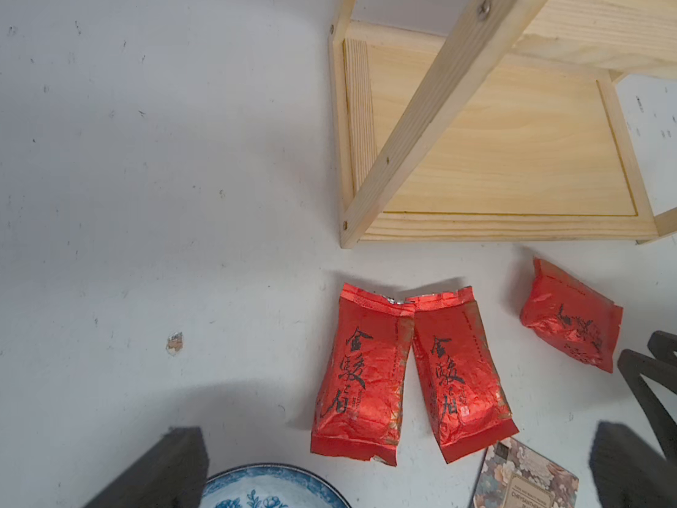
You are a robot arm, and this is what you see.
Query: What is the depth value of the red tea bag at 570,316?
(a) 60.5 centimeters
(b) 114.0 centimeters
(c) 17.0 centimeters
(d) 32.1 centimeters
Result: d
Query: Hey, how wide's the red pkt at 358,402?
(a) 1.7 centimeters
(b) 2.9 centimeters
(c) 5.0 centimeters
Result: c
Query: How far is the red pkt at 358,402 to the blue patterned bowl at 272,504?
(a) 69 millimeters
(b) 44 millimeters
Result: a
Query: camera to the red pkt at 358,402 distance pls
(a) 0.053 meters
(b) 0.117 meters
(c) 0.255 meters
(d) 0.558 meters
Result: c
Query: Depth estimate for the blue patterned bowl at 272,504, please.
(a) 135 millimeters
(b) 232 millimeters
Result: b
